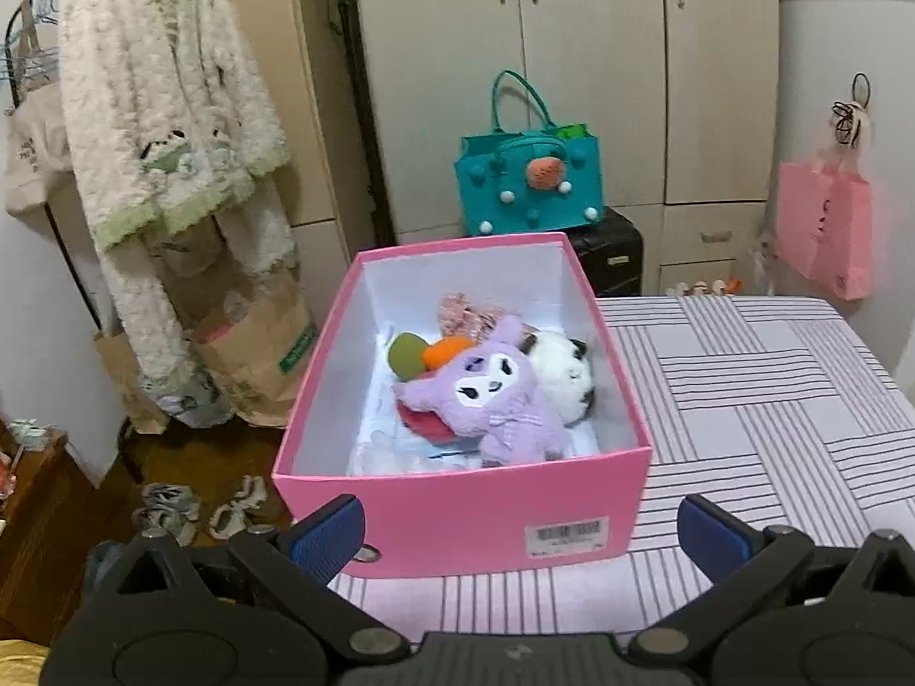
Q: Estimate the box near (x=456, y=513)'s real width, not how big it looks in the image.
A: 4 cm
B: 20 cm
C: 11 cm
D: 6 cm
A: B
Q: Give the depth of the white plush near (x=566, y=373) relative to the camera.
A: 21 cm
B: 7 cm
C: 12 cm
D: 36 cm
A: D
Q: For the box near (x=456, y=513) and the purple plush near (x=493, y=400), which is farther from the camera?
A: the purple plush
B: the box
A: A
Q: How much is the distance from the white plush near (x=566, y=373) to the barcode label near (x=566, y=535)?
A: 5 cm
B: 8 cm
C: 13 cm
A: C
